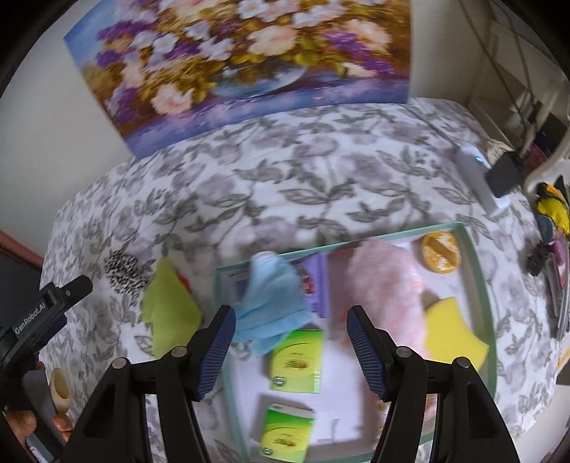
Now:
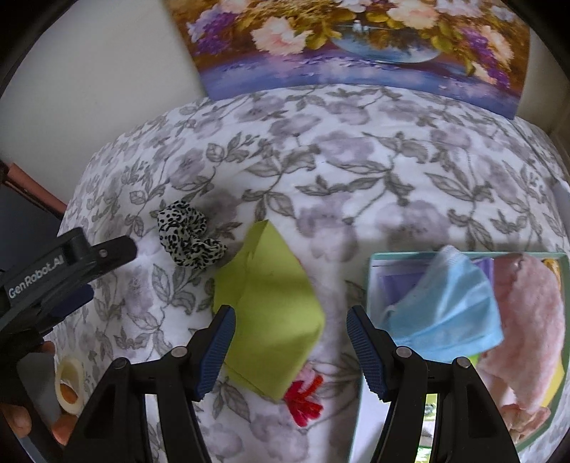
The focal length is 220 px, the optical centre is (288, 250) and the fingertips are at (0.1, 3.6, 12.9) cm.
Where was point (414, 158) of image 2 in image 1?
[271, 180]
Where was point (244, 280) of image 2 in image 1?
[153, 300]
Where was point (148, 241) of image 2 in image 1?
[104, 281]
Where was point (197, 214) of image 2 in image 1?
[128, 258]
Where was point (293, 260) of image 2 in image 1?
[179, 281]
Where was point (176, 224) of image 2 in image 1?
[113, 267]
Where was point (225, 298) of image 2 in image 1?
[147, 313]
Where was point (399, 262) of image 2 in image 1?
[241, 270]
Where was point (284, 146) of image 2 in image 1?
[179, 196]
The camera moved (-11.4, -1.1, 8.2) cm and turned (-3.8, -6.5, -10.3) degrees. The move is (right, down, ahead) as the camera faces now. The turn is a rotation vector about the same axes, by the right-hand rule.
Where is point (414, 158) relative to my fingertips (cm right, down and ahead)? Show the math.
In image 1: (271, 180)
Lens distortion: too large to triangulate
Depth by eye ≈ 20.2 cm
Right of the camera ≈ 14.2 cm
Down from the camera ≈ -10.5 cm
Offset = (right, down, depth) − fingertips = (14.2, -10.5, 20.2) − (0.1, 3.6, 12.9) = (14.1, -14.1, 7.3) cm
Between the fingers? no
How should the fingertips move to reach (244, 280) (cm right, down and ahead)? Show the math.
In image 1: (153, 300)
Lens distortion: too large to triangulate
Depth by eye ≈ 17.8 cm
Right of the camera = (x − centre x) × depth / focal length = (244 − 288) × 17.8 / 220 = -3.6 cm
Down from the camera = (y − centre y) × depth / focal length = (280 − 250) × 17.8 / 220 = 2.4 cm
Offset = (right, down, depth) − fingertips = (-3.6, 2.4, 17.8) − (0.1, 3.6, 12.9) = (-3.7, -1.2, 4.9) cm
Between the fingers? no
